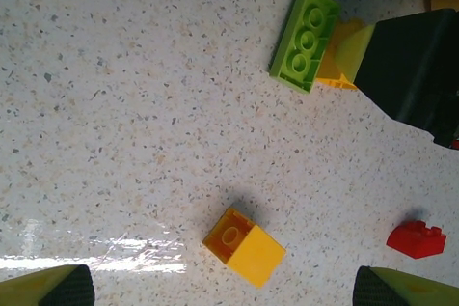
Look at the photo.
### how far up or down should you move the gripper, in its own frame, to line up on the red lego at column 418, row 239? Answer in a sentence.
The TCP, moving up or down in the end effector's frame to center on the red lego at column 418, row 239, needs to go 16.5 centimeters down.

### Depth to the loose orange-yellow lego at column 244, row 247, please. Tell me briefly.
Somewhere near 23.5 centimeters.

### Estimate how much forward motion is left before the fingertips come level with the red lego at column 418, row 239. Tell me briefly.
21.0 centimeters along the approach axis.

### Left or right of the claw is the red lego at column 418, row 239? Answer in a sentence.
The answer is right.

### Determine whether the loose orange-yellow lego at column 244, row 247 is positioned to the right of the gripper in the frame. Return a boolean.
true

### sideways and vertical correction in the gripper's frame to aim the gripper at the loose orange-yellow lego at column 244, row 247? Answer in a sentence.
Shift 1.3 centimeters to the right and 9.0 centimeters down.

